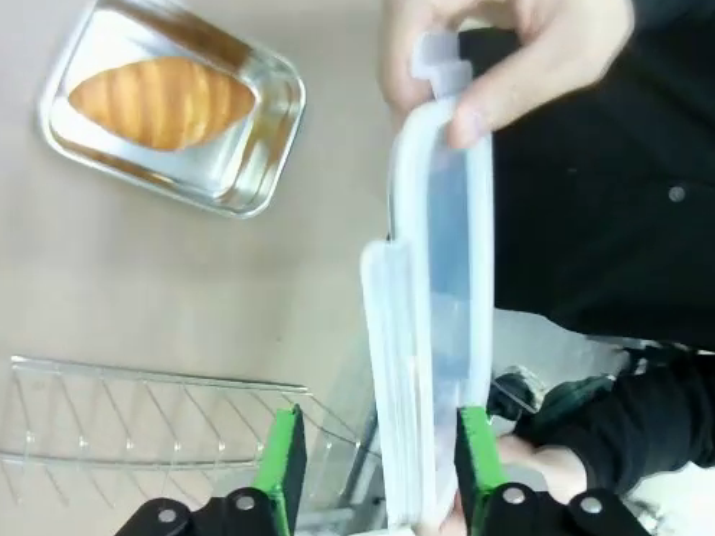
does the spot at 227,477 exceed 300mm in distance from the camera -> Yes.
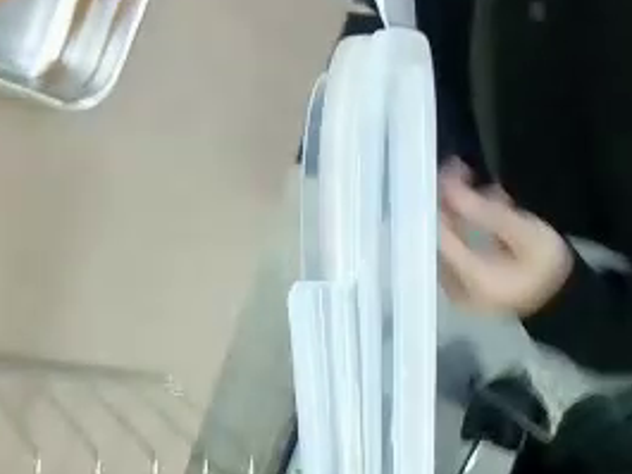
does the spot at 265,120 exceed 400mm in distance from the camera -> Yes.
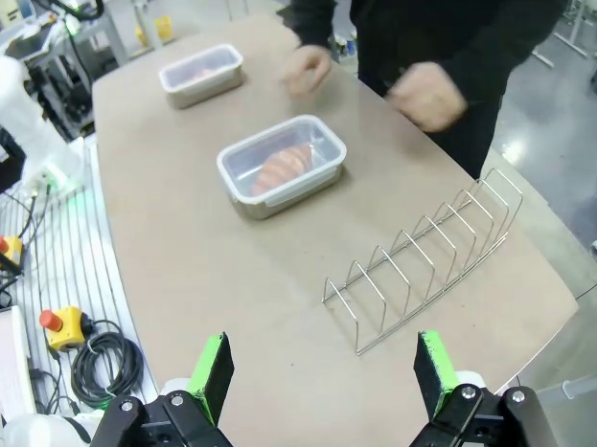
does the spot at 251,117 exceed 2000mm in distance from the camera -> No.
